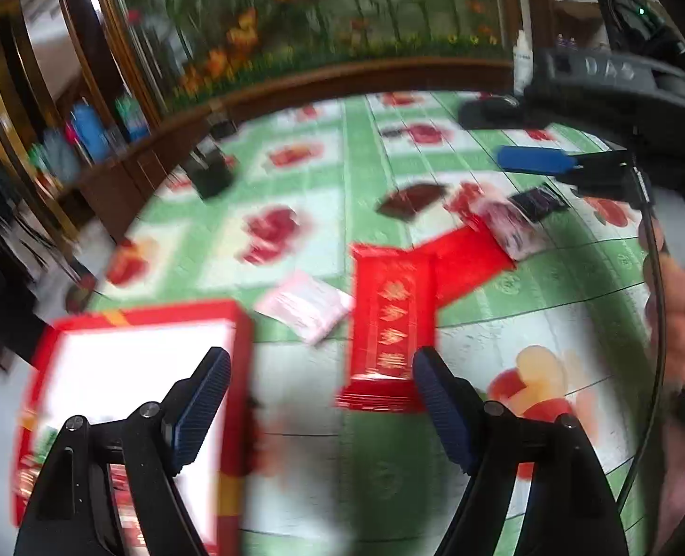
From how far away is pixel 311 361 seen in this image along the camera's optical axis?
0.192 metres

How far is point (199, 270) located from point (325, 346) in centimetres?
16.7

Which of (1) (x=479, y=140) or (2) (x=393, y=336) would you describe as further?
(1) (x=479, y=140)

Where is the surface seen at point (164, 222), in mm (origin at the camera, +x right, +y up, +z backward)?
(-260, 82, -362)

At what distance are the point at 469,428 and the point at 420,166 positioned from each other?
322 mm

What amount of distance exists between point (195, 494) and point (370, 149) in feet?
1.395

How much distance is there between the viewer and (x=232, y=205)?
0.345 meters

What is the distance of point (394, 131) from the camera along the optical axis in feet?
1.337

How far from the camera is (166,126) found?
3.485ft

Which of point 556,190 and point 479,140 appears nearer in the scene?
point 556,190

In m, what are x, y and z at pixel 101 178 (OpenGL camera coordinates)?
(-1.250, 0.522, -1.059)

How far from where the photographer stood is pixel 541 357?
15.9cm

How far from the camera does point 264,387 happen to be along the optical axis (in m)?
0.183

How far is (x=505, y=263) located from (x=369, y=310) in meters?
0.117

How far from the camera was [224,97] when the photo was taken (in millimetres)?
1038

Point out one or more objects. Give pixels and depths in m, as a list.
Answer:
- green-and-white tablecloth [373, 162]: 0.350 m
- small black box [210, 171]: 0.340 m

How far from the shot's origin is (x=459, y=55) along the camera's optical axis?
3.112 ft

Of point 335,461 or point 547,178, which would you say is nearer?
point 335,461
